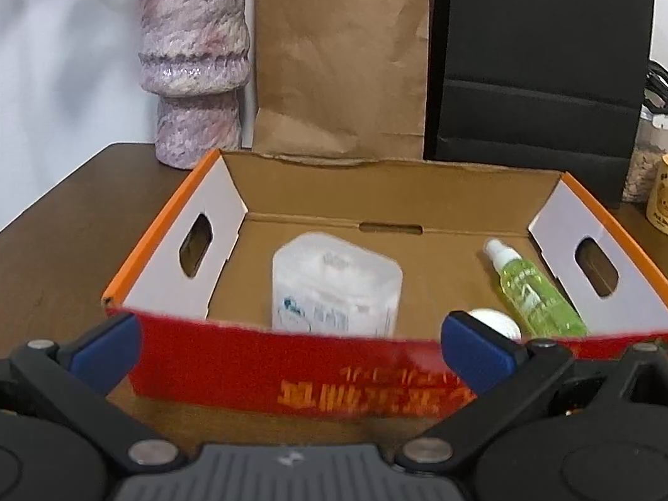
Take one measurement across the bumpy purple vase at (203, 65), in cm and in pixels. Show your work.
Actual span: about 12.6 cm
Opposite edges: (141, 68), (249, 64)
Apparent span = sqrt((249 - 141)^2 + (68 - 64)^2) = 108 px
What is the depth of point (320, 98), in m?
0.55
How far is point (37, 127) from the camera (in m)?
0.70
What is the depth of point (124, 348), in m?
0.12
